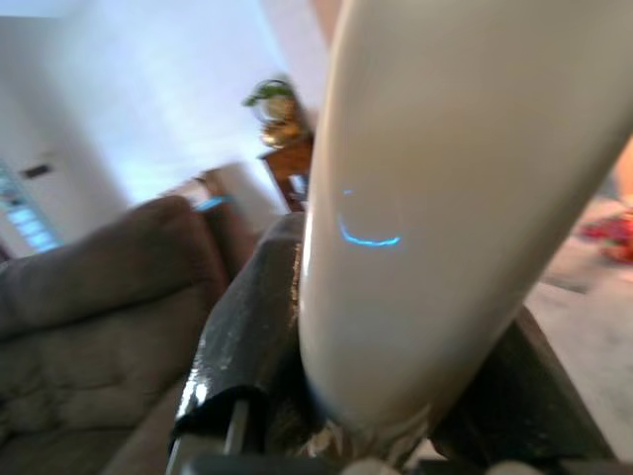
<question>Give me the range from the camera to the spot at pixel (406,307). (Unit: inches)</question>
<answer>2.4 in</answer>
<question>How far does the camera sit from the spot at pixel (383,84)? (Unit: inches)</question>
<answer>2.2 in</answer>
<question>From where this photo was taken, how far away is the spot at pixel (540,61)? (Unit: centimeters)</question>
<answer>5.0 cm</answer>
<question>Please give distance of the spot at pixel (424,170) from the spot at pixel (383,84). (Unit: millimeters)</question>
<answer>13 mm</answer>
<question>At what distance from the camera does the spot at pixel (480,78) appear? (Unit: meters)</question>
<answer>0.052 m</answer>
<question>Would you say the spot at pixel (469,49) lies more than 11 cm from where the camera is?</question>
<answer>no</answer>
